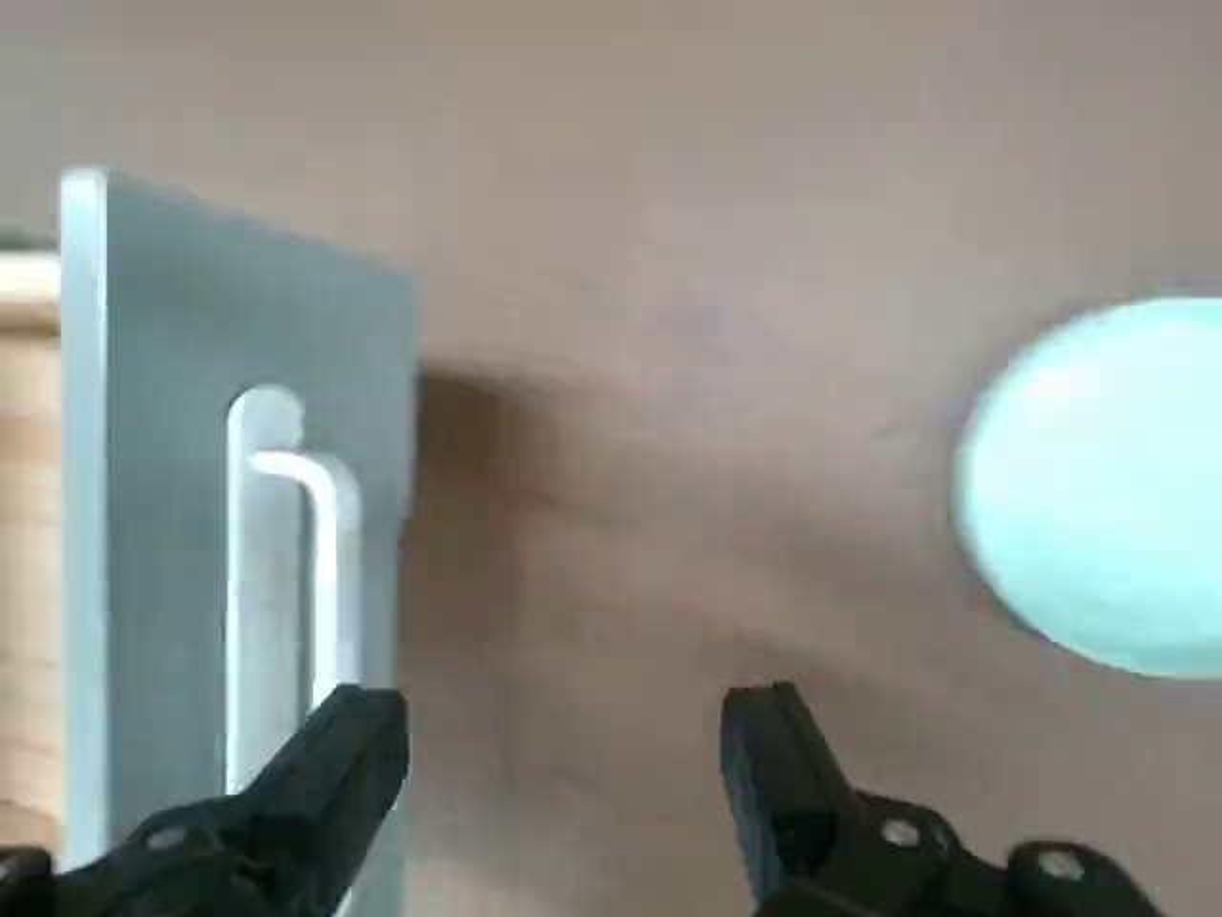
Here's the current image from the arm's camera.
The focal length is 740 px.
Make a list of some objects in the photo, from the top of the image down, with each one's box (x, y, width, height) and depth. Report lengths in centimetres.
gray wooden drawer: [0, 170, 416, 695], 19.8 cm
mint green plate: [955, 298, 267, 380], 37.5 cm

